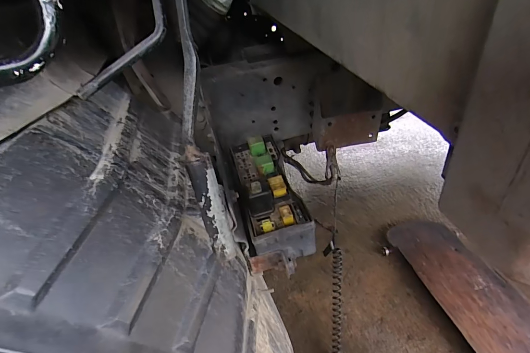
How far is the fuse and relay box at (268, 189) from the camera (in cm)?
49.9
